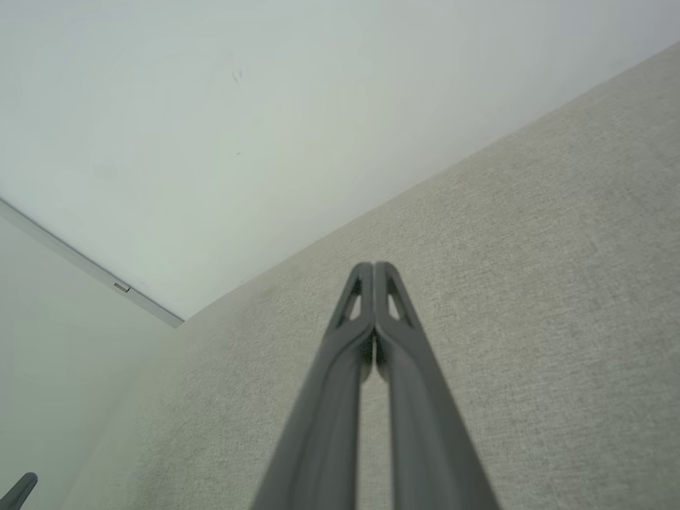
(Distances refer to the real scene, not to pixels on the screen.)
Next, the distance between the point at 465,144 and the point at 178,140.
Answer:
20.2 inches.
camera to the point at 22,229 distance pls
Answer:
34.4 inches.
When you look at this photo, can you tell me which of the two, the point at 573,117 or the point at 465,144, is positioned farther away from the camera that took it?
Answer:
The point at 465,144.
Estimate how far from the lens the point at 279,391 is.
Answer:
13.4 inches.
Estimate the distance from the camera to the point at 3,92.
Answer:
27.6 inches.
Find the distance between the point at 178,140 and the camera.
Answer:
27.2 inches.
Compute the depth of the point at 178,317 in camera coordinates.
Answer:
42.6 inches.
